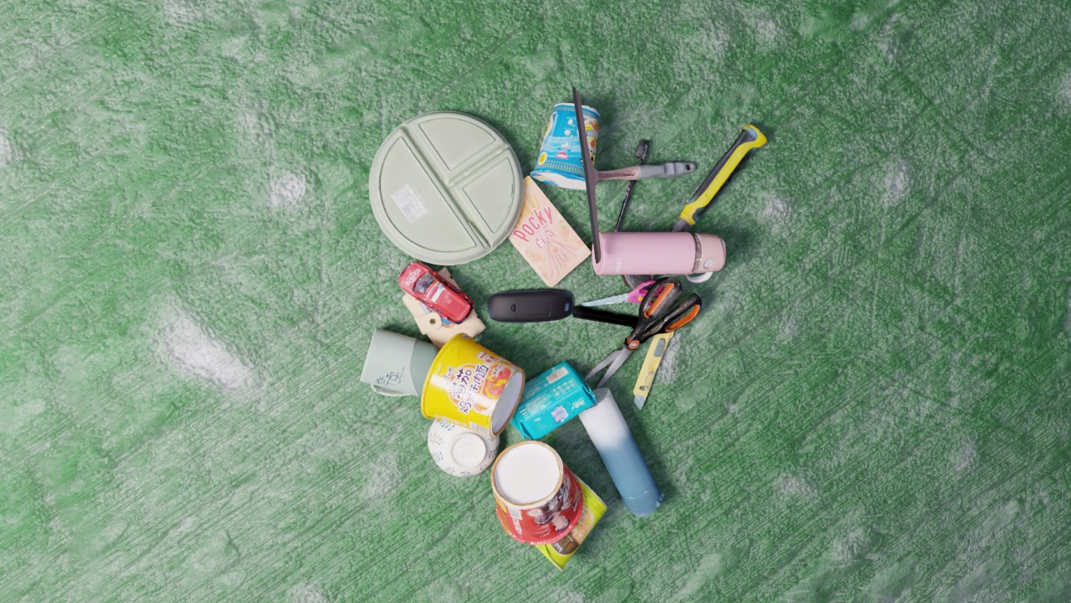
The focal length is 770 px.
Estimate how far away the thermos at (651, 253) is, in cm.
117.6
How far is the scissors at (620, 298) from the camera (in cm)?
120.9
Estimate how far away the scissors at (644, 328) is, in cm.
121.8
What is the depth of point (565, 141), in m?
1.09
